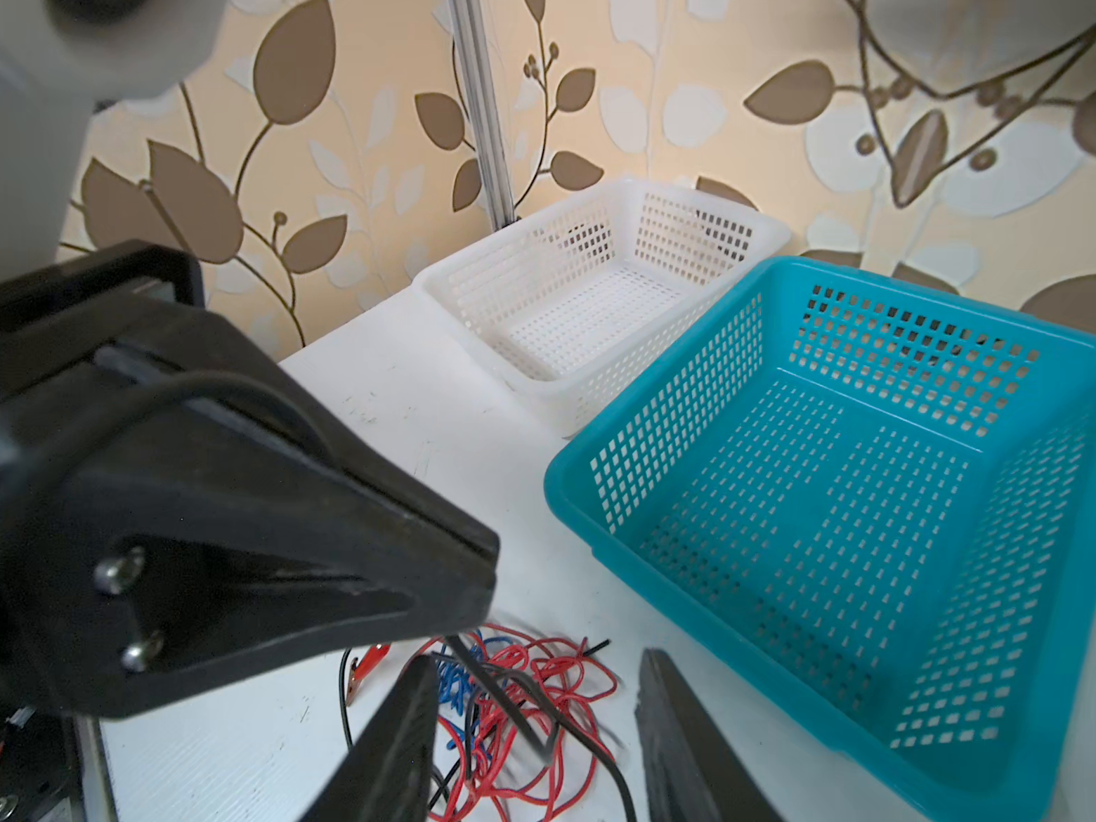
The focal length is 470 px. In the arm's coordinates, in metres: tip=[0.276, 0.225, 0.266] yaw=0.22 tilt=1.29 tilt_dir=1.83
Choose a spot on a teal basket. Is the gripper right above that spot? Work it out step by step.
Teal basket: at (846, 484)
Where the gripper would land: below the picture
Offset right in the picture ≈ 0.233 m
Offset up in the picture ≈ 0.223 m
Picture right, in the arm's axes = (cos(yaw), sin(yaw)) = (cos(0.22), sin(0.22)) = (0.976, 0.218)
Picture up, in the arm's axes = (-sin(yaw), cos(yaw)) = (-0.218, 0.976)
Move = offset right × picture right + offset up × picture up = 0.233 × (0.976, 0.218) + 0.223 × (-0.218, 0.976) = (0.179, 0.268) m
Target = tip + move = (0.276, 0.225) + (0.179, 0.268) = (0.455, 0.493) m
Distance to move = √(0.179² + 0.268²) = 0.322 m
Lined up (within 0.02 m)? 0.322 ≥ 0.02, so no
